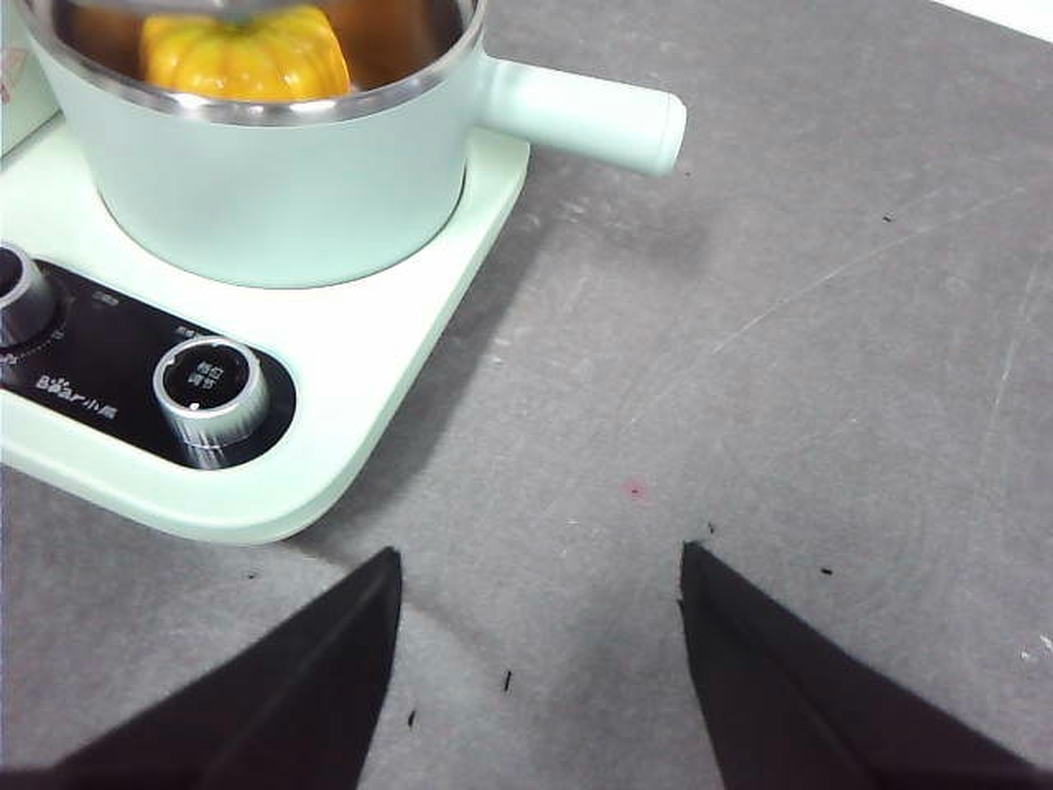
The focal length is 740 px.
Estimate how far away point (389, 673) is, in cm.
11.2
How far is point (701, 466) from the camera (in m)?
0.348
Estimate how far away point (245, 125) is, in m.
0.227
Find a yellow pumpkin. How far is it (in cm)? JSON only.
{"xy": [280, 56], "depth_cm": 28.8}
